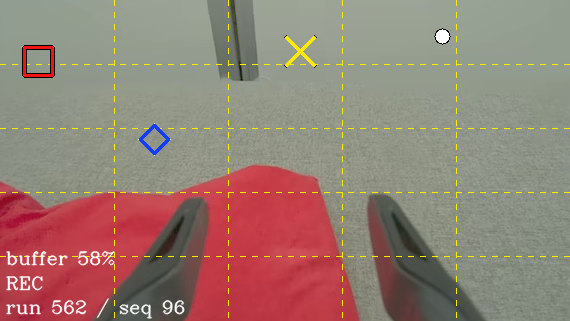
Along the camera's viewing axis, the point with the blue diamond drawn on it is 13 inches out.
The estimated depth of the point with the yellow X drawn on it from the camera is 28 inches.
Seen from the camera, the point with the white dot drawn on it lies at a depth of 27 inches.
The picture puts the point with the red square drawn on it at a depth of 31 inches.
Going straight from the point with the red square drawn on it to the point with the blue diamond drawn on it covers 24 inches.
